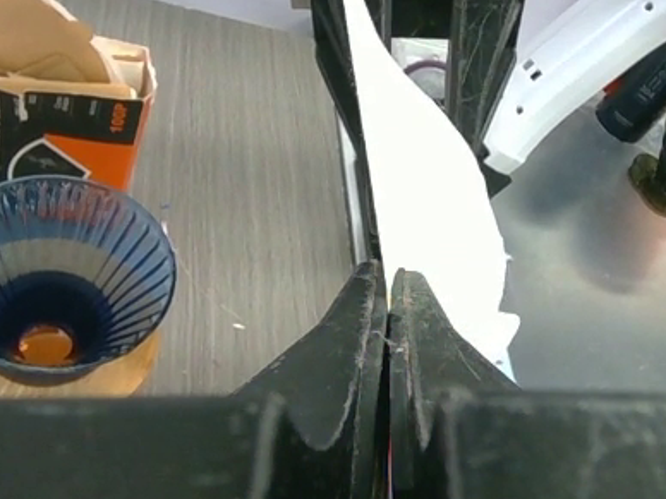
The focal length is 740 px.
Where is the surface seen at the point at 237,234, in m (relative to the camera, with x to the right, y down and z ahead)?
(-0.075, -0.013, 0.606)

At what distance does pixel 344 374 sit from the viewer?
0.293 feet

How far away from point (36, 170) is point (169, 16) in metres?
0.28

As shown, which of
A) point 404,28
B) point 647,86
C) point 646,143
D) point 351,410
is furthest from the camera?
point 646,143

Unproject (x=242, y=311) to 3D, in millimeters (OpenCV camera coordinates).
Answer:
(-66, 45, 566)

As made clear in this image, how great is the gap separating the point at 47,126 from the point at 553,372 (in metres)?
0.44

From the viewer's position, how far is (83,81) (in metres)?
0.47

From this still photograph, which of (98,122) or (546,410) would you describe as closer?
(546,410)

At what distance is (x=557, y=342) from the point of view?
654 mm

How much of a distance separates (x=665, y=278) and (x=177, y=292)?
0.51 meters

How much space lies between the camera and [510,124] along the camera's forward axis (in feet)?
1.68

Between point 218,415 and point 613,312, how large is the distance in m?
0.72

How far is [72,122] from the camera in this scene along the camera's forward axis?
474 mm

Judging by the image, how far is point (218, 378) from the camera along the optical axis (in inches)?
20.84

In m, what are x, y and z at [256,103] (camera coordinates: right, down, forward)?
(-0.071, -0.138, 0.698)

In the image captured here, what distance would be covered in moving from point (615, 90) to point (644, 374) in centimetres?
36.7

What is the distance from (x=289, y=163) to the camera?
2.190 ft

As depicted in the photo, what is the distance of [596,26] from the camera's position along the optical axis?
0.48 meters

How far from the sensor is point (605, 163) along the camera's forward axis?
0.84 metres

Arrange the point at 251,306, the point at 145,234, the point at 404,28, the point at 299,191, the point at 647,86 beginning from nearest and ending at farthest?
the point at 404,28 < the point at 145,234 < the point at 251,306 < the point at 299,191 < the point at 647,86

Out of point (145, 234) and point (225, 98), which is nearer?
point (145, 234)
